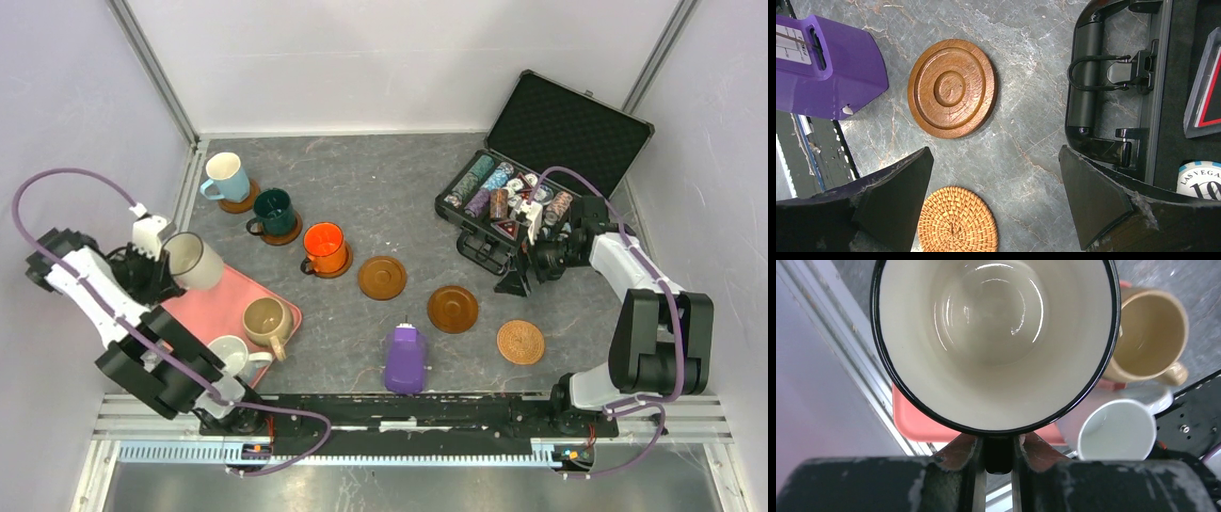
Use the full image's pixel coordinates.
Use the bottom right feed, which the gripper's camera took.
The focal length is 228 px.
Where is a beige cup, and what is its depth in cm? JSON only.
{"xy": [1150, 333], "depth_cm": 24.0}
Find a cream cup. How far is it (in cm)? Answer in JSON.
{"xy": [993, 339], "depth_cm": 12.7}
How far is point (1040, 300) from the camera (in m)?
0.119
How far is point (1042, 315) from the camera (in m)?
0.121
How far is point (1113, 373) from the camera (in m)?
0.223
